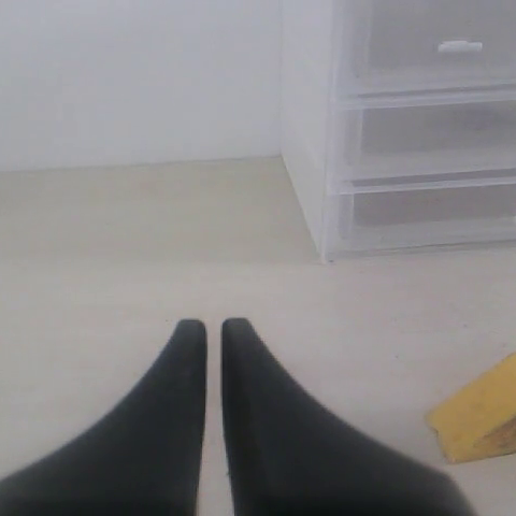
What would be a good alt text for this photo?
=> A gripper's dark fingers point across a pale surface toward a white drawer unit, with a yellow object at the right edge.
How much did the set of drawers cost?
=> Can't tell from the photo.
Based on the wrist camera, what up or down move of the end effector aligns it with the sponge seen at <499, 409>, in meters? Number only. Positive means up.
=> -0.125
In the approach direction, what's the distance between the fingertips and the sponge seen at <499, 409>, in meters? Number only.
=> 0.145
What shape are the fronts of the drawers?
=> The drawer fronts are rectangular.
